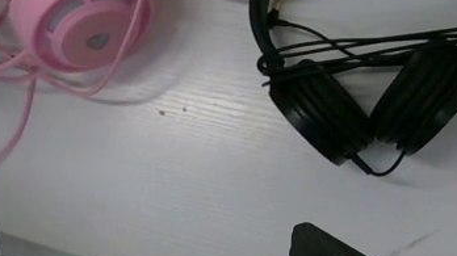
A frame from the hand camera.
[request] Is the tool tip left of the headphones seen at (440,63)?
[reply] Yes
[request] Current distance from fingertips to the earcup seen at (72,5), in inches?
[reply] I'd put it at 9.1 in.
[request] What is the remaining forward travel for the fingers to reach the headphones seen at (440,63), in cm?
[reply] I'd say 13.9 cm.
